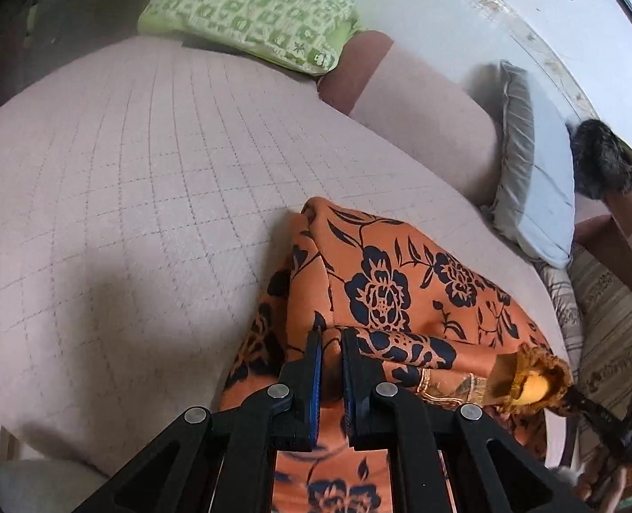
Operator: Can you tell how far the pink bolster @ (424, 112) is from the camera? Give it in mm.
Robot: 482 mm.
Operator: camera to the orange garment @ (397, 284) distance pls
Give it in mm.
Robot: 187 mm.
Operator: What's the depth to the spot at pixel (185, 184)? Give it in mm.
Robot: 219 mm.
Operator: How far does the pink quilted bed @ (150, 187) lie from the point of view of this shot? Give it in mm.
Robot: 199 mm.
Operator: I'm trying to figure out if the spot at pixel (215, 396) or the spot at pixel (306, 213) is closer to the camera. Which?
Robot: The spot at pixel (215, 396).
Operator: Which is the more distant of the spot at pixel (547, 228) and the spot at pixel (189, 230)?
Robot: The spot at pixel (547, 228).
Operator: So how far away from us is the spot at pixel (279, 42) in this picture? Give it in mm.
Robot: 394 mm.
Operator: Distance between the pink quilted bed @ (150, 187) and the pink bolster @ (424, 112) please
Give it in mm.
Robot: 525 mm.
